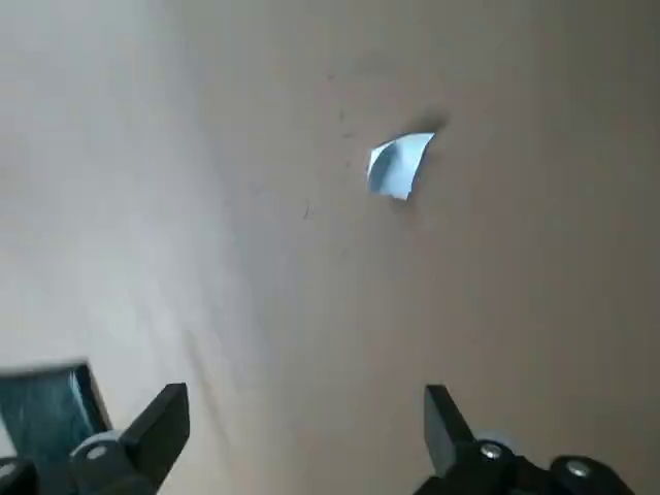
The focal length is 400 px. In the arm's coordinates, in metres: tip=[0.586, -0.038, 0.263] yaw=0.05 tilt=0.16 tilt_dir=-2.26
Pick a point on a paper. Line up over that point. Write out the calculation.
Paper: pixel (395, 160)
Going straight down, the gripper lands at: (350, 244)
Error right in the picture ~ 0.042 m
Error up in the picture ~ 0.084 m
Picture right, in the arm's axes = (cos(yaw), sin(yaw)) = (cos(0.05), sin(0.05)) = (0.999, 0.050)
Picture up, in the arm's axes = (-sin(yaw), cos(yaw)) = (-0.050, 0.999)
Move = error right * picture right + error up * picture up = 0.042 * (0.999, 0.050) + 0.084 * (-0.050, 0.999) = (0.038, 0.086) m
Goal = tip + move = (0.586, -0.038) + (0.038, 0.086) = (0.624, 0.048) m
Length of the move = sqrt(0.038**2 + 0.086**2) = 0.094 m
Lined up already (within 0.02 m)? 0.094 >= 0.02, so no
